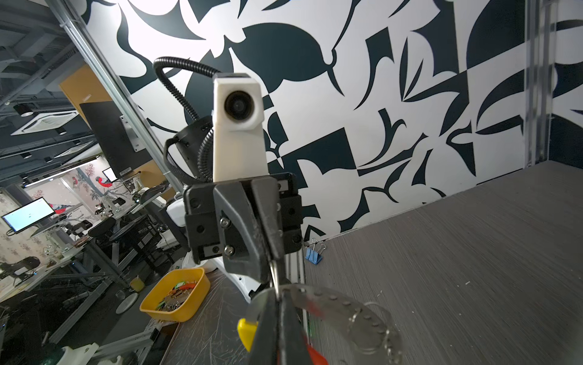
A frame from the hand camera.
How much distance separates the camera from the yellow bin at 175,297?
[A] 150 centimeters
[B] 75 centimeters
[B]

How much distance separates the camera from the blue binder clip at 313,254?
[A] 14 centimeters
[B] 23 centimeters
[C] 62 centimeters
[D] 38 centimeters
[C]

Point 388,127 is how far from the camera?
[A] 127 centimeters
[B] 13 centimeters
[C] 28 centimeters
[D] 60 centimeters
[D]

